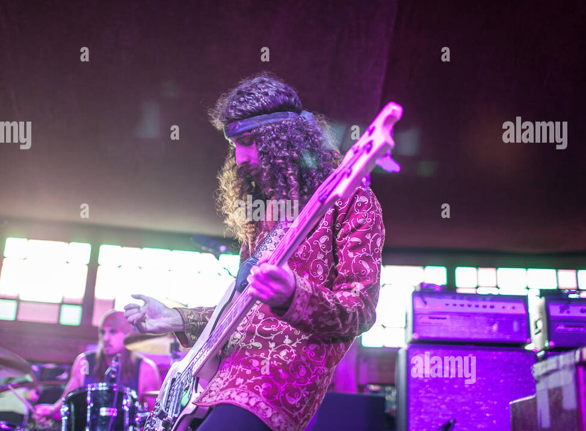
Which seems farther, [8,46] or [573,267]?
[573,267]

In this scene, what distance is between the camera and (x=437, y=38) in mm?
6476

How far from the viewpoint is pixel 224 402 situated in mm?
1285

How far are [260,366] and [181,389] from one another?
1.13 ft

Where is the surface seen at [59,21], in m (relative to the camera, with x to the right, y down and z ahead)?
(-2.42, -2.00, 6.10)

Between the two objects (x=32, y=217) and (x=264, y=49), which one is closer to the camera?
(x=264, y=49)

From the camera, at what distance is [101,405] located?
415 cm

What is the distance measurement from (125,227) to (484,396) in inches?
250

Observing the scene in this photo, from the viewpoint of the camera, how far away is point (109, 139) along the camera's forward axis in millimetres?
7117

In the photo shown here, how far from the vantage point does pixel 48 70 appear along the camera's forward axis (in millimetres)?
6473

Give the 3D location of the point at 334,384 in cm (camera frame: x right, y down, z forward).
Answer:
(60, 243, 844)

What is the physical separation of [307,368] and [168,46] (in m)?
5.60

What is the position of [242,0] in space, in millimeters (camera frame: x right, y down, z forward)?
(-515, -2153, 6029)

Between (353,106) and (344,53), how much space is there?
23.5 inches

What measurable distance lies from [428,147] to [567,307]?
13.1 feet

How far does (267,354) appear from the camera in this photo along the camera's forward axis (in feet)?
4.48

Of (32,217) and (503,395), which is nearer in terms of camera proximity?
(503,395)

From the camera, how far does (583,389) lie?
1.76 m

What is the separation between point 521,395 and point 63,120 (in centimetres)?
566

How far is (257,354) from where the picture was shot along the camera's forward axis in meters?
1.38

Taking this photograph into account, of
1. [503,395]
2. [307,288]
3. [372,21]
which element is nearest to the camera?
[307,288]

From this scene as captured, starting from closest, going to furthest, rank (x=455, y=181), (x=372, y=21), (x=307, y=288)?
(x=307, y=288) < (x=372, y=21) < (x=455, y=181)

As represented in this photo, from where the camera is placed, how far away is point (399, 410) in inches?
152
